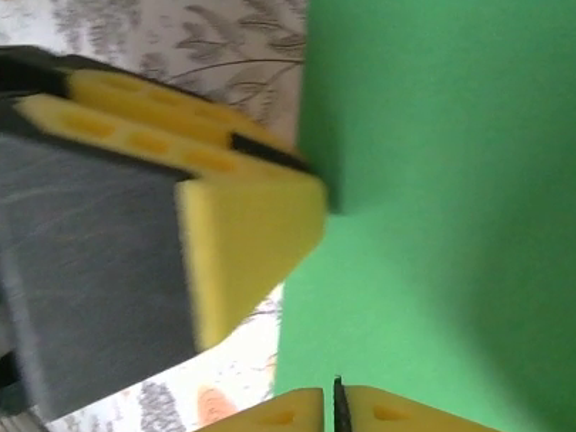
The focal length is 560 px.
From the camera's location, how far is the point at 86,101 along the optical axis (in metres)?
0.130

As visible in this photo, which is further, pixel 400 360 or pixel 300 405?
pixel 400 360

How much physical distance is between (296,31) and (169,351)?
0.076 metres

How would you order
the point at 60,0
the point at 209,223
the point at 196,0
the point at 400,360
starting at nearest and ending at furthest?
the point at 209,223, the point at 400,360, the point at 196,0, the point at 60,0

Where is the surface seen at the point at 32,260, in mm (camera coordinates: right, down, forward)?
(-43, 8, 97)

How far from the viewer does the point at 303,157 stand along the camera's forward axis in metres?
0.137

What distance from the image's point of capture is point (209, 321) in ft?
0.348

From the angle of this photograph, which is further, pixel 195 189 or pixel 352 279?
pixel 352 279

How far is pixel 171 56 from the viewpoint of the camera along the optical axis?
17.6cm

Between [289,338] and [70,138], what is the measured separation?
0.089 m

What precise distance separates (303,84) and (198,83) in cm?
4.7

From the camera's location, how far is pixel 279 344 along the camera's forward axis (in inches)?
6.52

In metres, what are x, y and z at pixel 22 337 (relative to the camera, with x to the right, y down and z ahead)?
(-0.047, 0.022, 0.103)

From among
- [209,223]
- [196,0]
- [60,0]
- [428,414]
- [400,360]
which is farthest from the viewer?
[60,0]

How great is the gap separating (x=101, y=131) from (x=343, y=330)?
0.248 ft

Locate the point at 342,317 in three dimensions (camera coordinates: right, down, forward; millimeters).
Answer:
(14, 26, 141)

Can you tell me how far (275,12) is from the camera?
0.438 ft

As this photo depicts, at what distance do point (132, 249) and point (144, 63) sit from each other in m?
0.111

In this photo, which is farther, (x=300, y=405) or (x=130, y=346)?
(x=130, y=346)

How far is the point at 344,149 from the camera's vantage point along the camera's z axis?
0.126 m

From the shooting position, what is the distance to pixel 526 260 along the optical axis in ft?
0.320

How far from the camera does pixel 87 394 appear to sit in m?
0.109

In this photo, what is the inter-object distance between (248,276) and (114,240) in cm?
2.6
